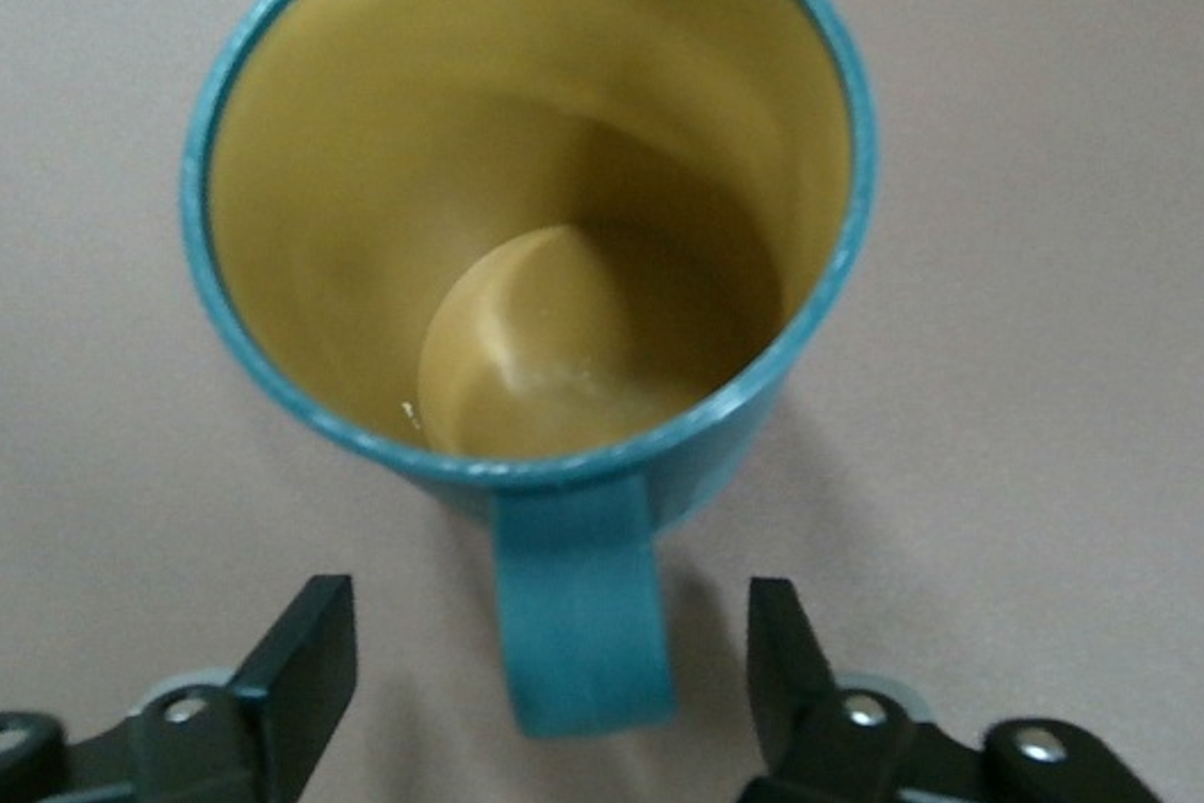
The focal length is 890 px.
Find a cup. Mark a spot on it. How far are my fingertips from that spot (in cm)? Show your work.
Where the fingertips would meet: at (549, 645), depth ≈ 16.4 cm
Cup: at (527, 188), depth ≈ 18.6 cm
Ahead = object depth - fingertip depth = 18.6 - 16.4 = 2.2 cm
Right of the fingertips ≈ -0.6 cm
Down from the fingertips ≈ -8.8 cm
Distance = sqrt(ahead^2 + right^2 + down^2) = sqrt(2.2^2 + (-0.6)^2 + (-8.8)^2) = 9.1 cm
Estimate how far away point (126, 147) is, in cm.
22.3
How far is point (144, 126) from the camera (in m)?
0.226
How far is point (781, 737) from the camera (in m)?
0.126
